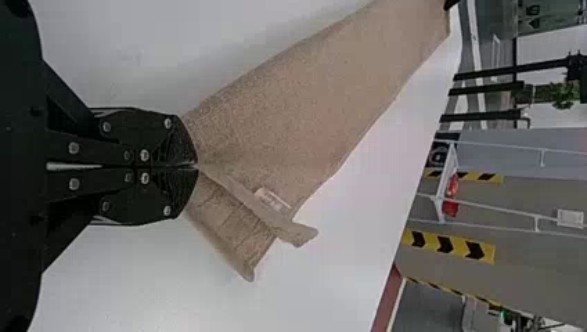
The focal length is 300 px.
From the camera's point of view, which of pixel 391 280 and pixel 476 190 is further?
pixel 391 280

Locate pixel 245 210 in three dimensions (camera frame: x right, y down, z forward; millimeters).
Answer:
(-49, 43, 280)

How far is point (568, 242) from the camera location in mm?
1806

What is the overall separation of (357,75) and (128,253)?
35.5cm

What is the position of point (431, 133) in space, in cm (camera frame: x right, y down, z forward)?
(32.4, -7.6, 72.9)

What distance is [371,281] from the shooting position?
51.0 cm

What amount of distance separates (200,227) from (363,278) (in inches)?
12.97

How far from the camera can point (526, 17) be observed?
5232 mm

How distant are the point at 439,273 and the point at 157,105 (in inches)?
108.65

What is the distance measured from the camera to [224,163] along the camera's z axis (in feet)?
0.873

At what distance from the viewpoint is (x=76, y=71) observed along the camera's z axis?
0.178 m

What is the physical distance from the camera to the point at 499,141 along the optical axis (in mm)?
2474

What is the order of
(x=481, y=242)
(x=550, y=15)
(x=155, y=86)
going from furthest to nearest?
(x=550, y=15) → (x=481, y=242) → (x=155, y=86)

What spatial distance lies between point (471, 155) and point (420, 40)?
88.78 inches

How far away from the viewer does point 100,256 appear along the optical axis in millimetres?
192

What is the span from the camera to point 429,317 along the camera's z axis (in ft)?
12.144

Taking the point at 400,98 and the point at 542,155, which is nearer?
the point at 400,98

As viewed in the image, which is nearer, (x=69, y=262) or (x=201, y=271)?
(x=69, y=262)

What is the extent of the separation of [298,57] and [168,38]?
0.145 meters

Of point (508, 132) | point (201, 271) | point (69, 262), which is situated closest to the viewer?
point (69, 262)

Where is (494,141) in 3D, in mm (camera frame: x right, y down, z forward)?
(1645, -192, 2492)

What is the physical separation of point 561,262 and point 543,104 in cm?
832.3

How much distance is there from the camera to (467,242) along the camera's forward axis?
210.0cm
